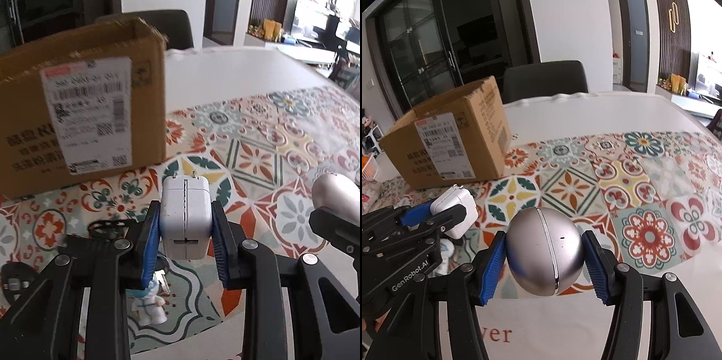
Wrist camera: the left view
Question: I'm about to grab the white wall charger at (185, 215). How wide is it? (in cm)
Answer: 2.9 centimetres

Question: camera to the patterned tablecloth at (257, 156) distance pls
(in cm)
Answer: 27.1 centimetres

